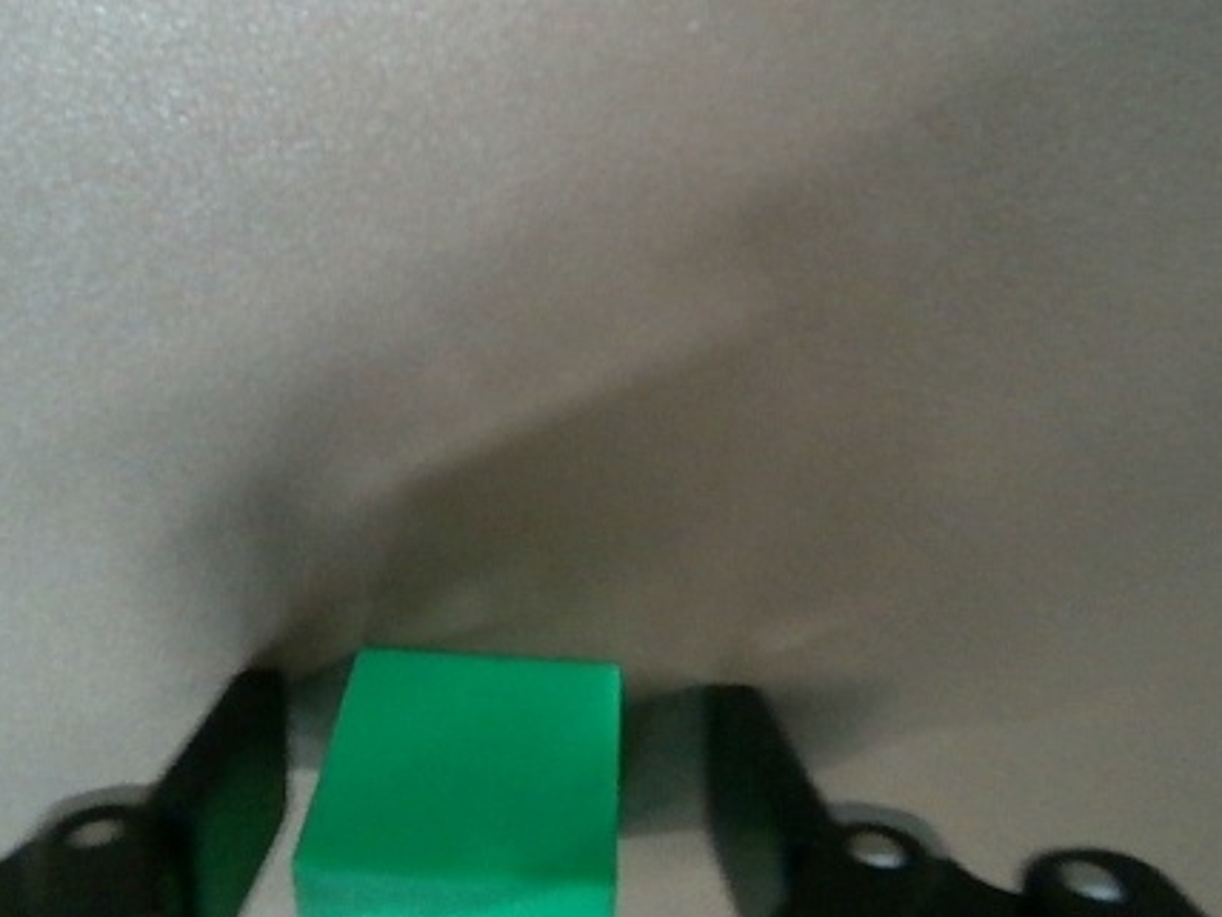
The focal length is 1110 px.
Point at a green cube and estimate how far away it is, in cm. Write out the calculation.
Pixel: (466, 829)
Endpoints: (301, 839), (618, 839)
Size in pixels = 618 - 301 = 317 px
Real size: about 3.6 cm
Depth = focal length * real size / size in pixels = 1110 * 3.6 / 317 = 12.6 cm
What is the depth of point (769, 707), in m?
0.15
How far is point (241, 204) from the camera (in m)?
0.12
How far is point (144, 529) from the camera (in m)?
0.14
